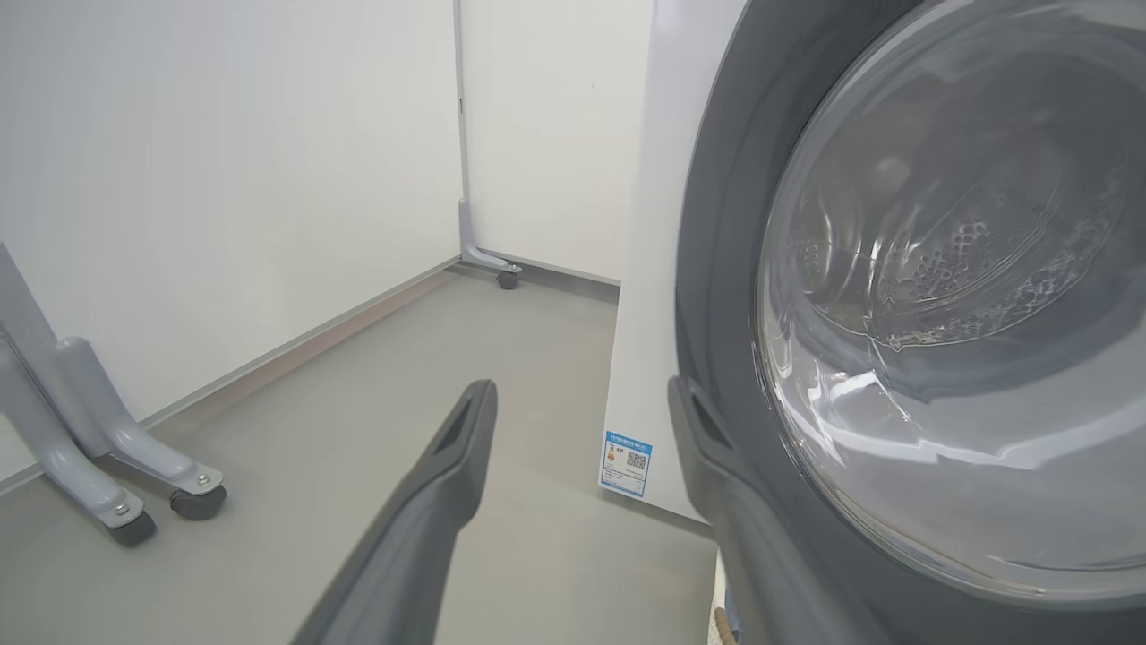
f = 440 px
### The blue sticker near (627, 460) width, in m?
Approx. 0.060 m.

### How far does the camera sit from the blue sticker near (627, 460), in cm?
Approx. 56.5 cm.

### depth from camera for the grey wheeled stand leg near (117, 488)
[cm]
Approx. 51.3 cm.

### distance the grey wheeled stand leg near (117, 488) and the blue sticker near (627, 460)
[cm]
Approx. 62.7 cm.

